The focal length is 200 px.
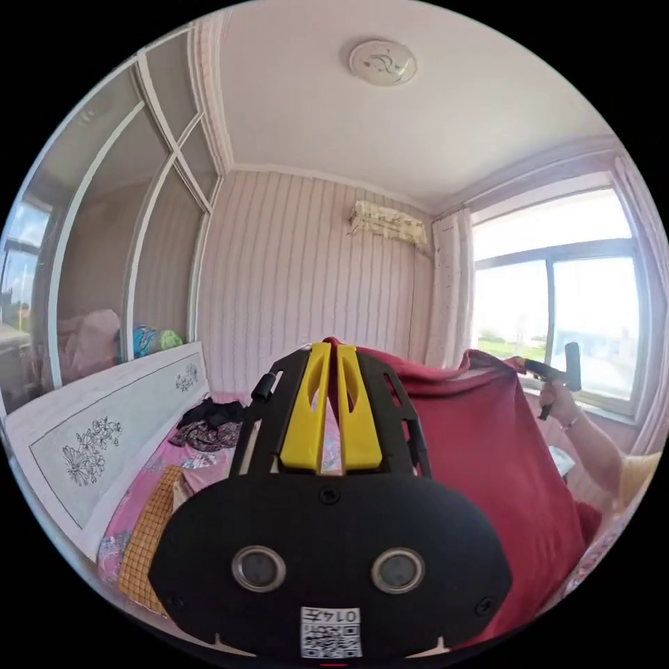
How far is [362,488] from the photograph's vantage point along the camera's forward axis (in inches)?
1.89

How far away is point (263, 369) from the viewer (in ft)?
6.152

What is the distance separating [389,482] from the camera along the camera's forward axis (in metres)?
0.049
